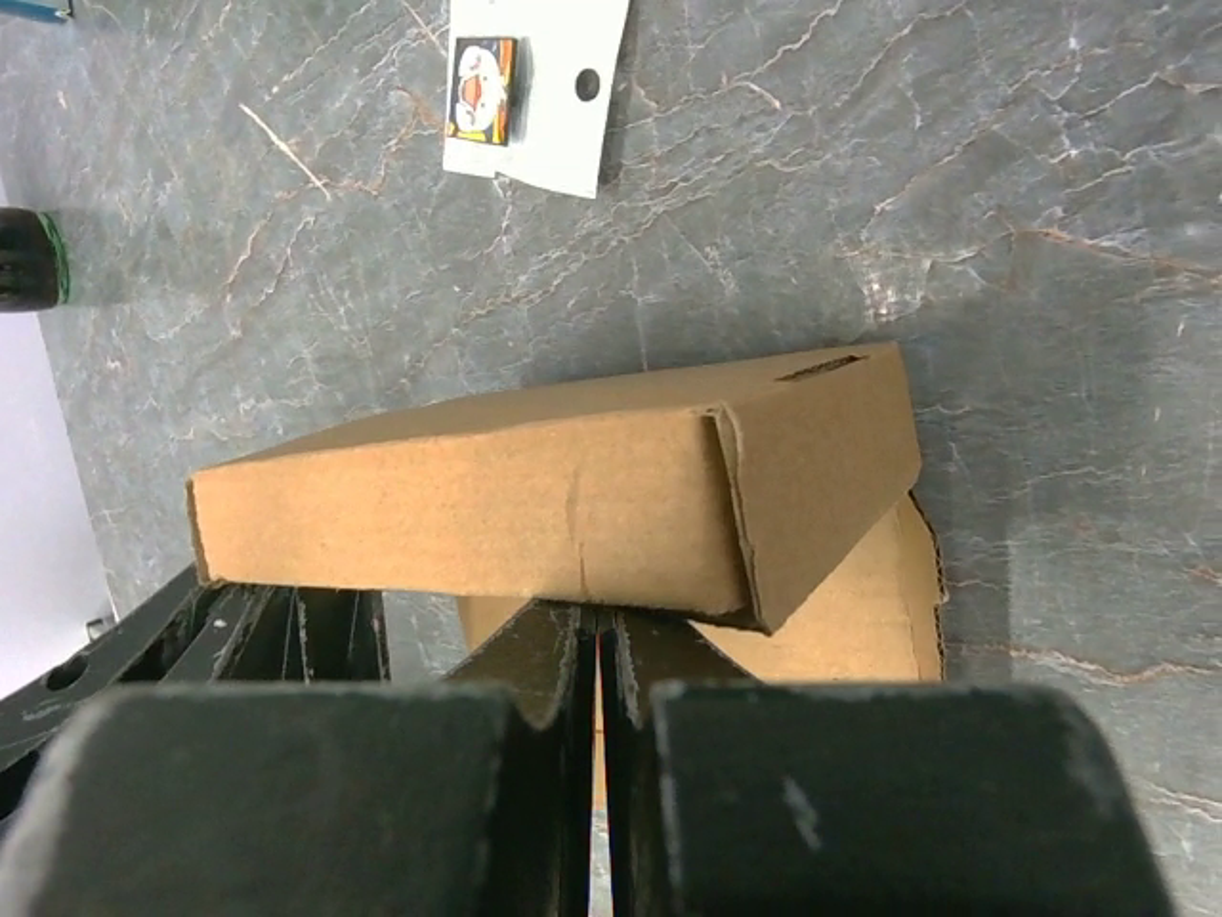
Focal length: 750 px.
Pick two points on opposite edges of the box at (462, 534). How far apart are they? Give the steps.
Physical span ≈ 15.4 cm
Endpoints: (200, 569), (915, 475)
Apparent span = sqrt((915 - 200)^2 + (569 - 475)^2) = 721 px
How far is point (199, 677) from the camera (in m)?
0.16
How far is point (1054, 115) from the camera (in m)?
0.14
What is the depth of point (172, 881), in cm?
2.9
